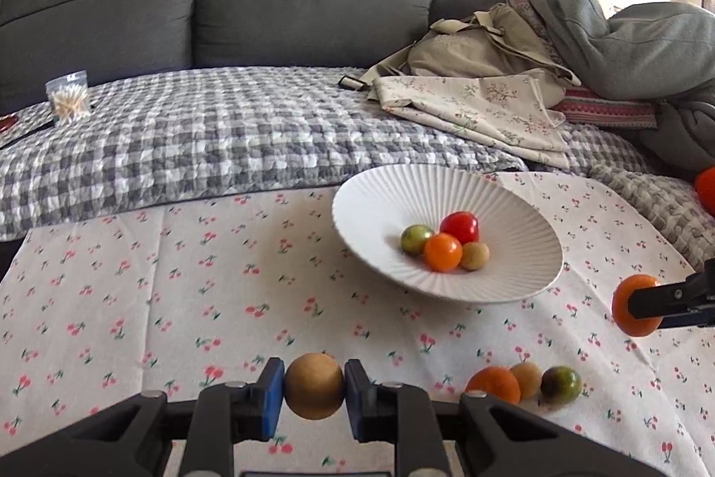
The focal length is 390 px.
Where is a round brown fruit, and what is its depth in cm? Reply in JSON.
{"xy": [313, 385], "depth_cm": 13.2}
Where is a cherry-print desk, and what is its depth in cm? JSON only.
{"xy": [140, 302], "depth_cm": 29.2}
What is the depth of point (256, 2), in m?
0.71
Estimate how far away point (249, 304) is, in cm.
29.5
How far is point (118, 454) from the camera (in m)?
0.06
